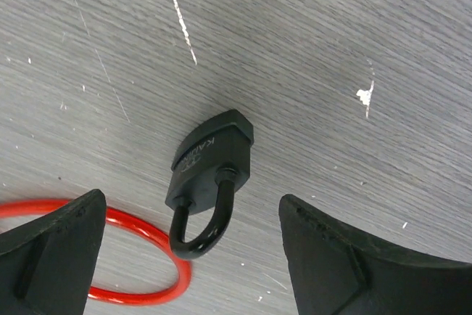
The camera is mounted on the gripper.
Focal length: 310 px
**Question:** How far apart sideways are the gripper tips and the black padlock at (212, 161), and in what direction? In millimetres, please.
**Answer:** 11 millimetres right.

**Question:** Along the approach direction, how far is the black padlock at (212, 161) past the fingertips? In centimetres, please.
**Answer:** Approximately 2.4 centimetres.

